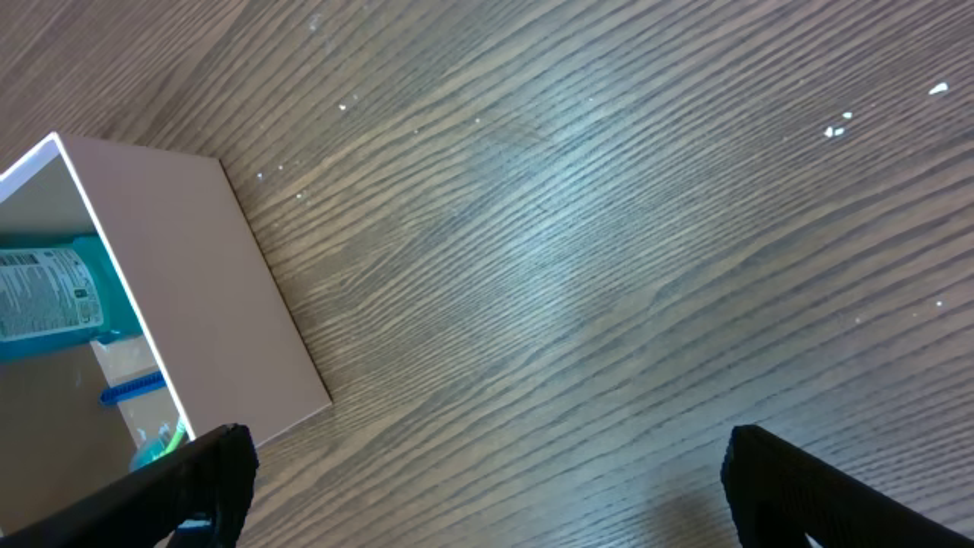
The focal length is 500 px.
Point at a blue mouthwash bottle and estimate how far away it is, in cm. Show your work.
Pixel: (66, 309)
Opposite edges: (53, 246), (70, 346)
Span in pixels = sqrt((70 - 53)**2 + (346 - 246)**2) = 101 px
True span ~ 6.7 cm
Distance = focal length * true span / span in pixels = 500 * 6.7 / 101 = 33.2 cm
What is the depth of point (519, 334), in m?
0.287
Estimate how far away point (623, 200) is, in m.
0.264
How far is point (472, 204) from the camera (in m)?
0.288
